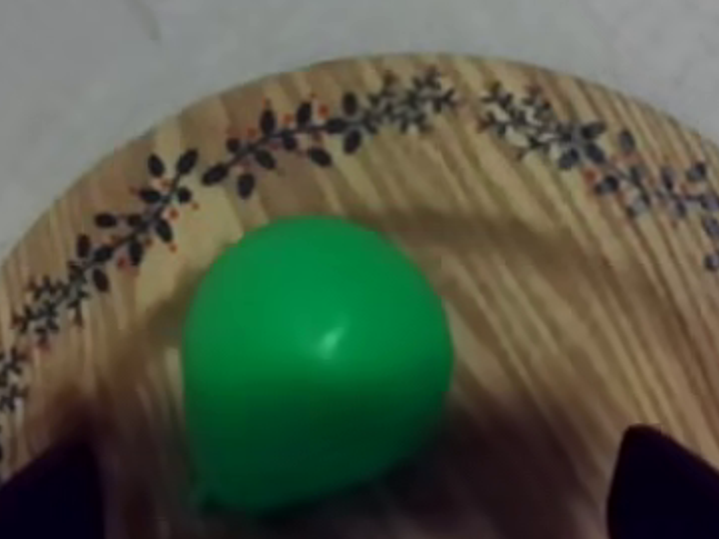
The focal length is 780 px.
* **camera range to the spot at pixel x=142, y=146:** 242 mm
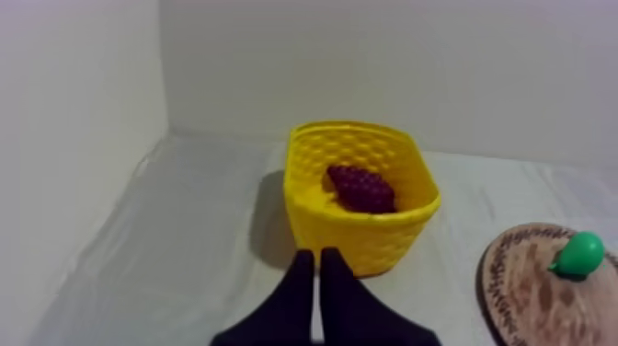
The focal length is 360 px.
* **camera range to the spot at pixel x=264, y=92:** 677 mm
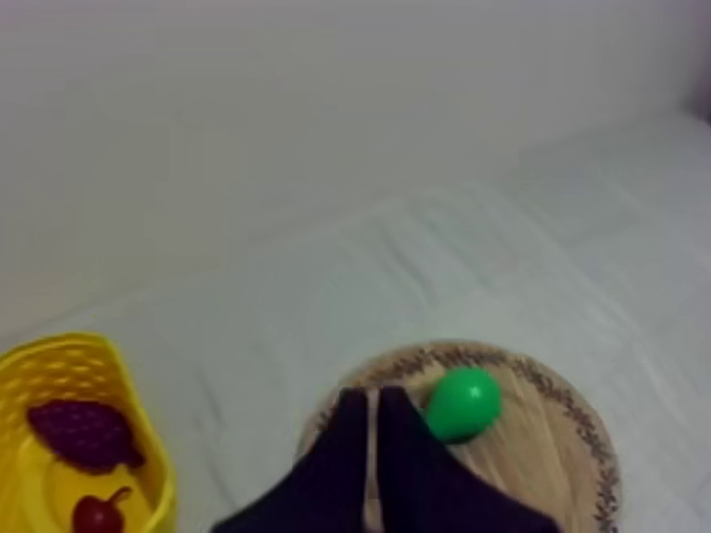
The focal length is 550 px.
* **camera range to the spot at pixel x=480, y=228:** 744 mm
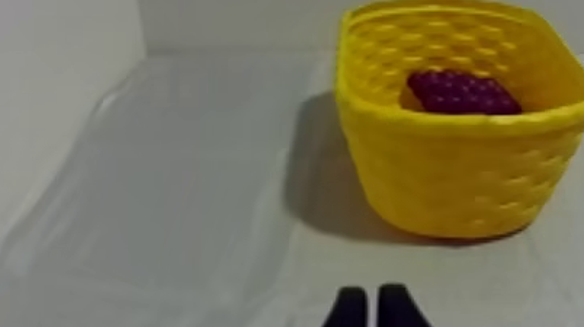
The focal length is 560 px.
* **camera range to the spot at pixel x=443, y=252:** 378 mm
